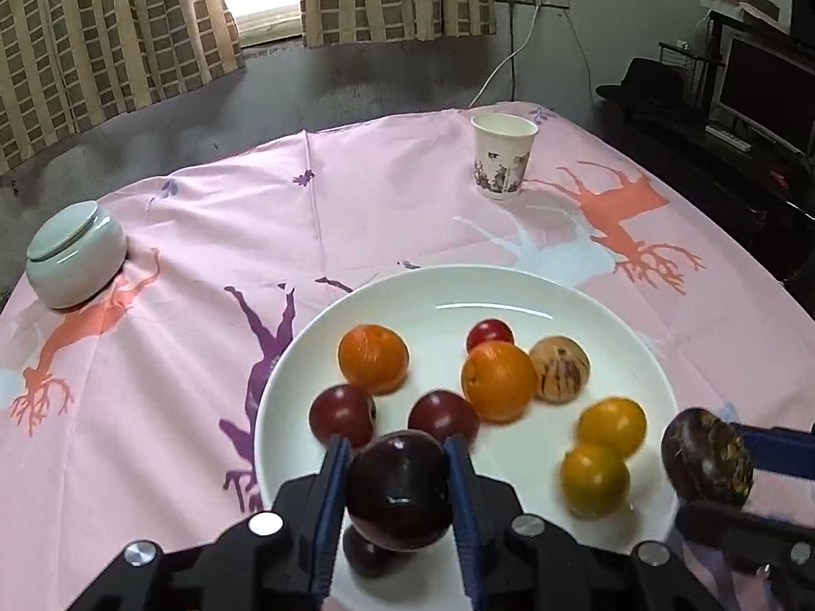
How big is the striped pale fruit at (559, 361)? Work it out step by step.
True size ≈ 4.3 cm
Edges: (555, 335), (566, 404)
Size in the image = √((566 − 555)² + (404 − 335)²) = 70 px
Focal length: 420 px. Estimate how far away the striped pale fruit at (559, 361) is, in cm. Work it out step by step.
Depth = focal length × true size ÷ size in the image = 420 × 4.3 ÷ 70 = 25.8 cm
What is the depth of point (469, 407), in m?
0.226
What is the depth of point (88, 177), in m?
0.861
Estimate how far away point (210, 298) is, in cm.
35.7
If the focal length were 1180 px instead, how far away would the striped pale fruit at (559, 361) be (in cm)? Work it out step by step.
Depth = focal length × true size ÷ size in the image = 1180 × 4.3 ÷ 70 = 72.5 cm
